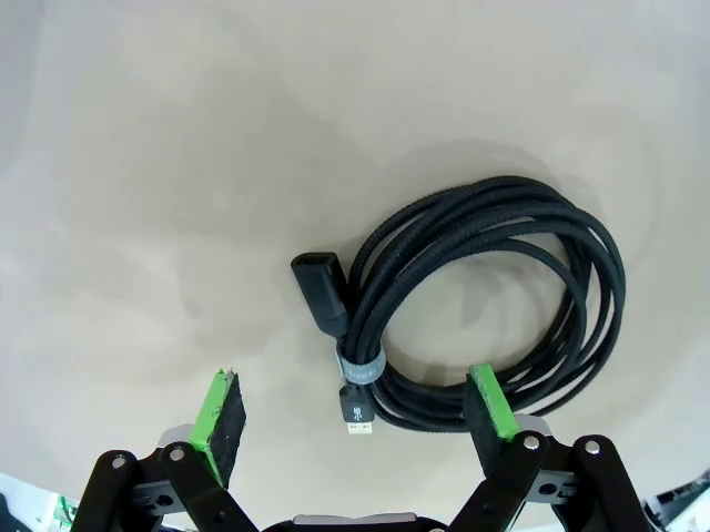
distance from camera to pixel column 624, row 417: 0.24 meters
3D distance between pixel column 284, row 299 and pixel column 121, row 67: 0.11 meters
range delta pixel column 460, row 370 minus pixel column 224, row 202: 0.05 meters
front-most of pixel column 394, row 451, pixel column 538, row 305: Pixel column 538, row 305
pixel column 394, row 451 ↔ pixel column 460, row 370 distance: 0.07 meters
